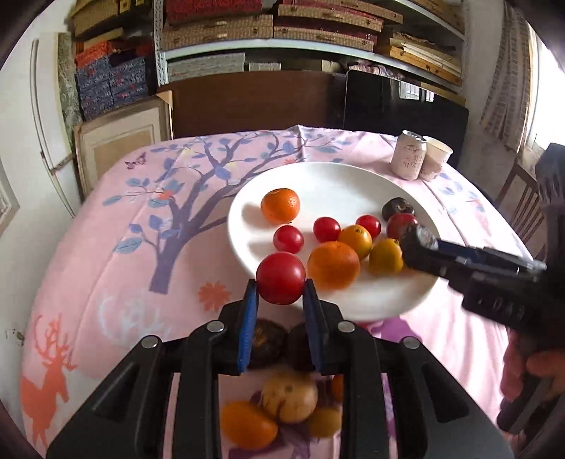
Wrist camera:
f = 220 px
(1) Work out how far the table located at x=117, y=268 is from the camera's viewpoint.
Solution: The depth is 20.4cm.
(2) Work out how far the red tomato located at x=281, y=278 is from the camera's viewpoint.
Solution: The depth is 11.2cm.
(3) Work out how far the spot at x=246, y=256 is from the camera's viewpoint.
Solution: The depth is 19.6cm.
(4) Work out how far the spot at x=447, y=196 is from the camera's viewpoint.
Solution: The depth is 33.8cm.
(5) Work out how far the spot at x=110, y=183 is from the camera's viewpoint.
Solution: The depth is 33.8cm.
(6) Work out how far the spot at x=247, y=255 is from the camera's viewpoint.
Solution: The depth is 19.7cm.
